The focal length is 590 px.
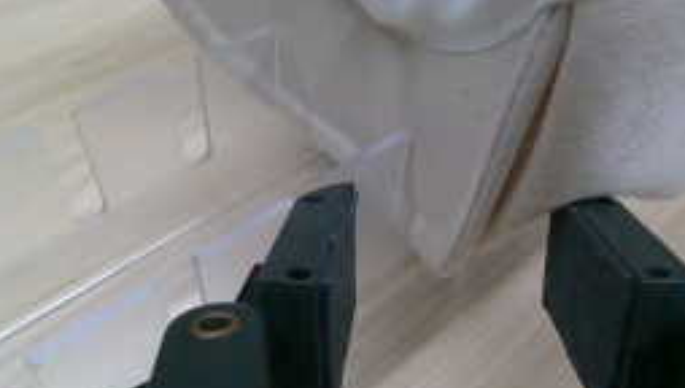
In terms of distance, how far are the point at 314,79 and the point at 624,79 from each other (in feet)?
0.406

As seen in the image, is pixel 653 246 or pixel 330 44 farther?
pixel 330 44

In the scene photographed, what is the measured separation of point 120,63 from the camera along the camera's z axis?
296 mm

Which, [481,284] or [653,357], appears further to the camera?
[481,284]

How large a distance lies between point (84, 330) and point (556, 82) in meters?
0.106

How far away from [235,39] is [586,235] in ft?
0.464

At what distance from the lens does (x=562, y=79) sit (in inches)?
3.77

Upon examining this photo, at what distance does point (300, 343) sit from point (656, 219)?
0.650ft

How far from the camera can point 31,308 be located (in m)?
0.203

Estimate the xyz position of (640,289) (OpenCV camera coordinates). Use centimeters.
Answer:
(4.0, 1.3, 7.4)

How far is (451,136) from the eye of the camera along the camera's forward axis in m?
0.144

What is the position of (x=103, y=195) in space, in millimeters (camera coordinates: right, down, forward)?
(-74, 1, 194)

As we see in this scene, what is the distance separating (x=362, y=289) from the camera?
21.0cm

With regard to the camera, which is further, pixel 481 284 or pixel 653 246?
pixel 481 284

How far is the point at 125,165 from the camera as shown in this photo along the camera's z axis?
0.635 feet

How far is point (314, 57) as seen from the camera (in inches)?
7.75

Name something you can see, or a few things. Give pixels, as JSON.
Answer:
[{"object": "clear plastic sheet", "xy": [47, 235]}]

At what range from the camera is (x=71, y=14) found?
12.67 inches
